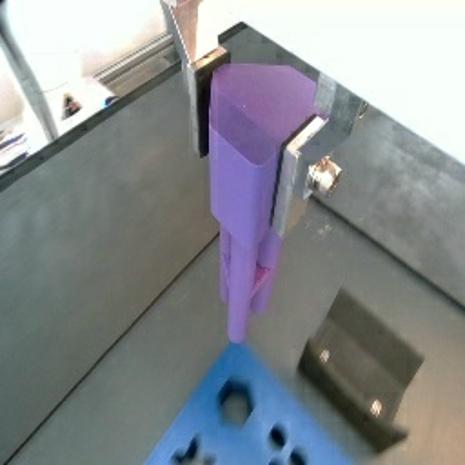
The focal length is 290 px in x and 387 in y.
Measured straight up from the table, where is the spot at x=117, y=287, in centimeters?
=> Relative to the table, the height of the spot at x=117, y=287 is 4.5 centimetres.
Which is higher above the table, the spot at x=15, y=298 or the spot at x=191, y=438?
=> Of the spot at x=15, y=298 and the spot at x=191, y=438, the spot at x=15, y=298 is higher.
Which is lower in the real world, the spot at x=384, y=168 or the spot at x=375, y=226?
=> Of the spot at x=384, y=168 and the spot at x=375, y=226, the spot at x=375, y=226 is lower.
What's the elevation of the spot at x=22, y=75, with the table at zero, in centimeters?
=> Relative to the table, the height of the spot at x=22, y=75 is 18.5 centimetres.
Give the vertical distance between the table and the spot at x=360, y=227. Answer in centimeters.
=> Measured up from the table, the spot at x=360, y=227 is at 1.6 centimetres.
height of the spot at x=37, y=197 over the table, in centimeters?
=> Relative to the table, the height of the spot at x=37, y=197 is 14.8 centimetres.
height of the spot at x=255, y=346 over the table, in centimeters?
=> Measured up from the table, the spot at x=255, y=346 is at 0.0 centimetres.
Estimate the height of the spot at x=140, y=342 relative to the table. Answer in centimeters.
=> The spot at x=140, y=342 is 0.0 centimetres above the table.
